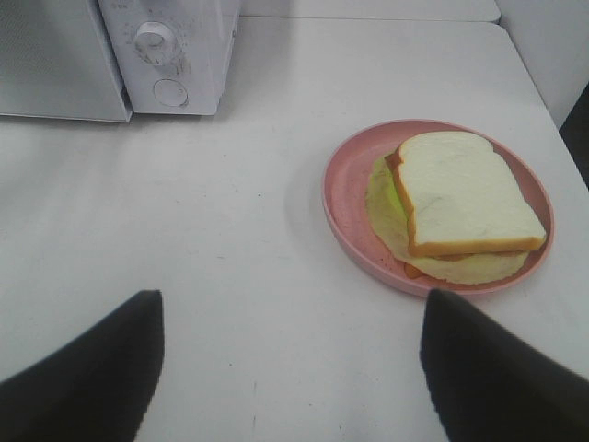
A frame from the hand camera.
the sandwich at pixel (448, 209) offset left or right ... Right by 5 inches.
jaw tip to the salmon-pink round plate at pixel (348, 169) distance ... 14 inches.
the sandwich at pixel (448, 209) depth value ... 15 inches.
